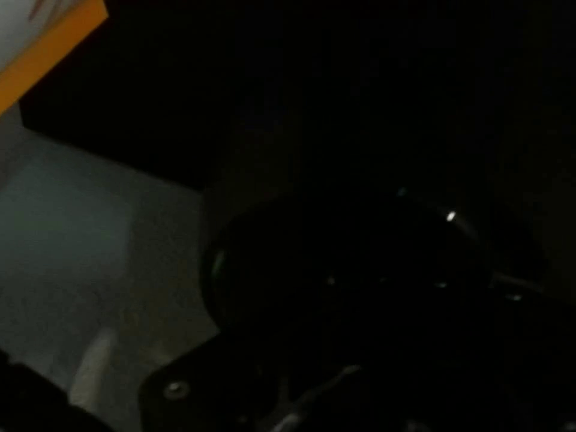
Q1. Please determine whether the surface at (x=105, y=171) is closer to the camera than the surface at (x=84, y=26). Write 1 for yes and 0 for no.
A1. 0

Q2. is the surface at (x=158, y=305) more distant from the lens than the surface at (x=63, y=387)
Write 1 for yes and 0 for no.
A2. 1

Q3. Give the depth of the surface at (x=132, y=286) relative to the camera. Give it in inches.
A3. 8.6

